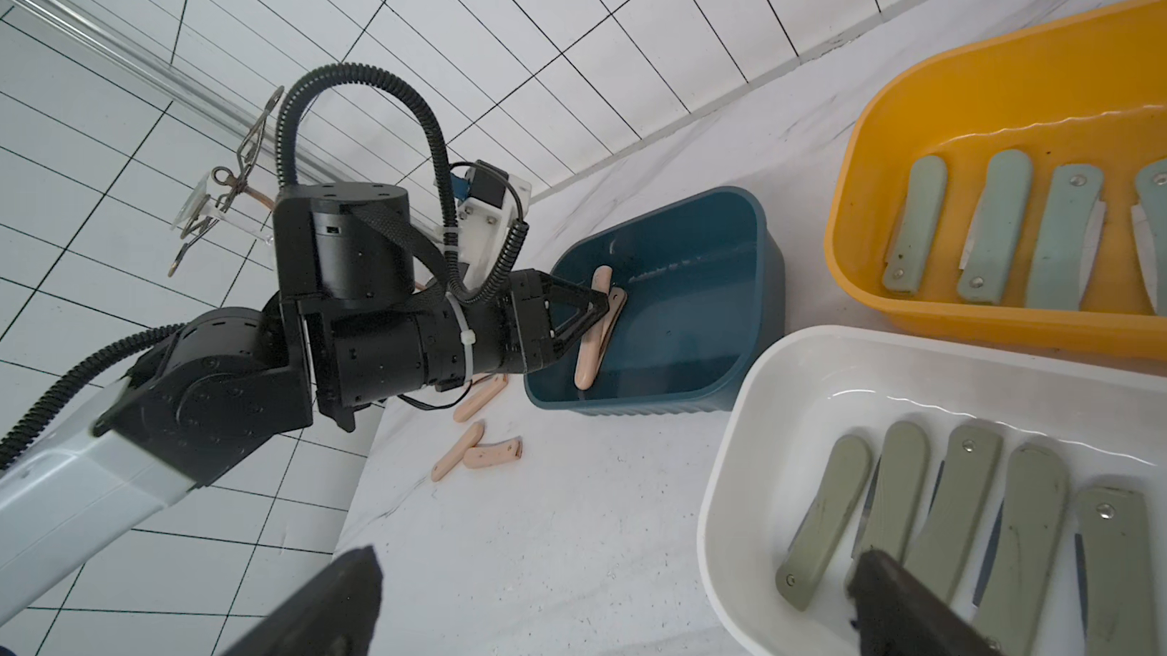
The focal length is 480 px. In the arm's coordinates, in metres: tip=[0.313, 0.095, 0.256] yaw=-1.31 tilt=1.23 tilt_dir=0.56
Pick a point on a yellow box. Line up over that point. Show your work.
Yellow box: at (1145, 79)
Going straight down, the gripper lands at: (921, 653)
Error right in the image: about 0.198 m
Error up in the image: about 0.228 m
Image right, in the arm's axes = (cos(yaw), sin(yaw)) = (cos(-1.31), sin(-1.31)) = (0.258, -0.966)
Image up, in the arm's axes = (-sin(yaw), cos(yaw)) = (0.966, 0.258)
Move = error right * image right + error up * image up = 0.198 * (0.258, -0.966) + 0.228 * (0.966, 0.258) = (0.271, -0.132) m
Target = tip + move = (0.313, 0.095) + (0.271, -0.132) = (0.584, -0.037) m
Distance to move = sqrt(0.271^2 + (-0.132)^2) = 0.301 m
Already lined up (within 0.02 m)? 0.301 >= 0.02, so no
